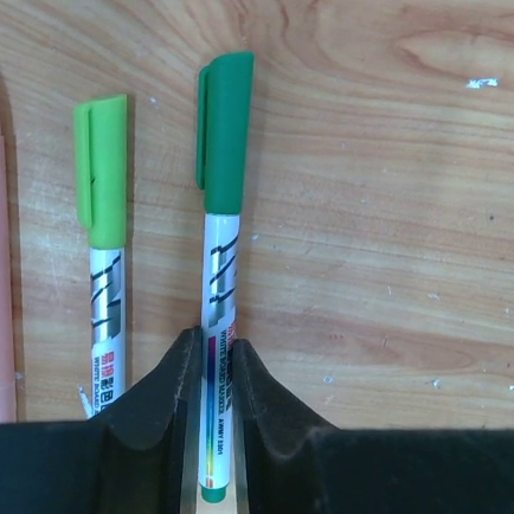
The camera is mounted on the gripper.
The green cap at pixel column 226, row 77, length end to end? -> 41 mm
